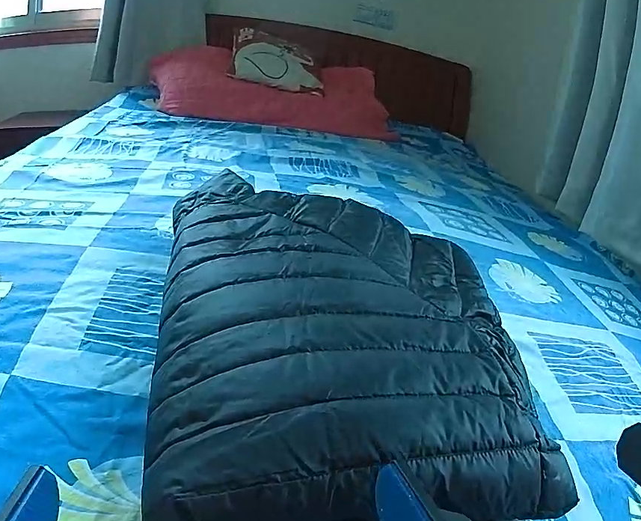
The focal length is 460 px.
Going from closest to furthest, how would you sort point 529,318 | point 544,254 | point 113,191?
1. point 529,318
2. point 113,191
3. point 544,254

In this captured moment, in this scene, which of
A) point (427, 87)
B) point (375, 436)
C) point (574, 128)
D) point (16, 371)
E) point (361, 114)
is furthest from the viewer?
point (427, 87)

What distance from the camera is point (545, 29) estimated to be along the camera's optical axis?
1.32 metres

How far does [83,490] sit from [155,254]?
0.32 metres

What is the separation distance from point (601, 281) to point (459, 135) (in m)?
1.29

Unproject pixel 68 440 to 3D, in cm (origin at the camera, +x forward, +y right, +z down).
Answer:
(24.6, -16.1, 11.4)

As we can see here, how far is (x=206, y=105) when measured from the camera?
4.658ft

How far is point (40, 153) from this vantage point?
0.85 m

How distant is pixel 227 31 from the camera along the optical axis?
1707 millimetres

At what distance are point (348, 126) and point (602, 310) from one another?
3.451 feet

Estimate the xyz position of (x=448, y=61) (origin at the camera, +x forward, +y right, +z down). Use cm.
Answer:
(190.1, 61.4, -91.3)

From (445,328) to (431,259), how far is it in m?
0.14

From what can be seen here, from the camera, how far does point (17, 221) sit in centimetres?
51.3

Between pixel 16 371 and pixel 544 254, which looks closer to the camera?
pixel 16 371

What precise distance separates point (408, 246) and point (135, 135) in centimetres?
89.0

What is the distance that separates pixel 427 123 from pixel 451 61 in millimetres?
345

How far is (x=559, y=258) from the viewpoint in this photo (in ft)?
2.84

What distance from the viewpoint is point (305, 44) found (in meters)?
1.77

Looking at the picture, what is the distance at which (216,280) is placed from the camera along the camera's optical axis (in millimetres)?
321

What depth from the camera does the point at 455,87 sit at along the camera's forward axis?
1921 millimetres

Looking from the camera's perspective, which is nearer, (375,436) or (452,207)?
(375,436)

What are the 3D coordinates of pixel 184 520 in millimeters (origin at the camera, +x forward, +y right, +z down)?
(184, -61, 122)

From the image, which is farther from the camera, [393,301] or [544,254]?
[544,254]
